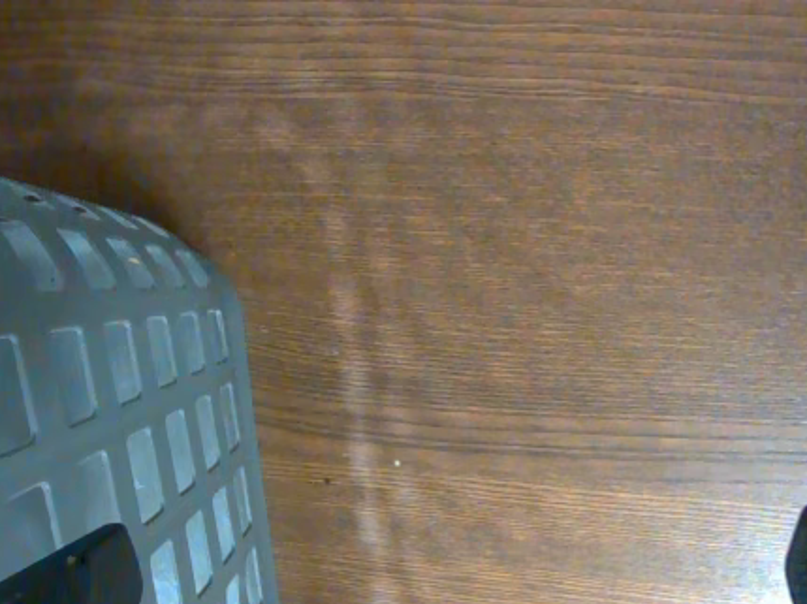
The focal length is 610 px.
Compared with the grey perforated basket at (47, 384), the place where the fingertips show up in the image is lower.
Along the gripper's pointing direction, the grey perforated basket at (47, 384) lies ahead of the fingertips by 60 millimetres.
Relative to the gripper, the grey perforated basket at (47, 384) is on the left.
